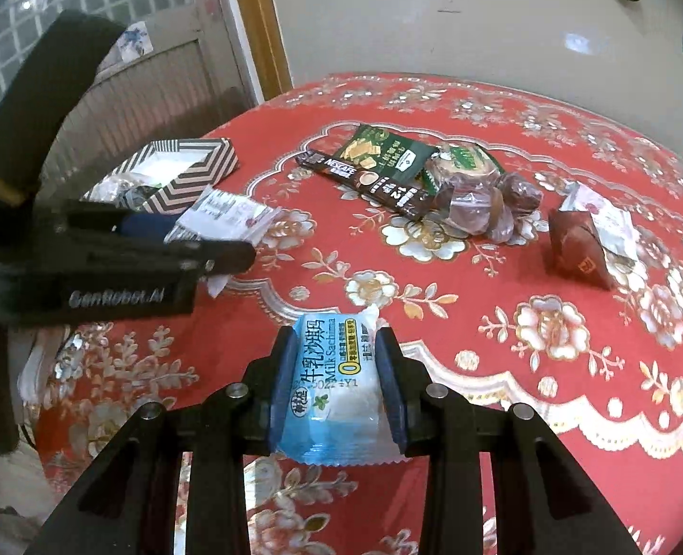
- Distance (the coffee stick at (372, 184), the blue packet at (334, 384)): 17 centimeters
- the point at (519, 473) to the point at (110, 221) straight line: 21 centimeters
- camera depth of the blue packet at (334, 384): 10 centimeters
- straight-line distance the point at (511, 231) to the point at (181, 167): 40 centimeters
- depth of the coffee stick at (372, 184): 22 centimeters
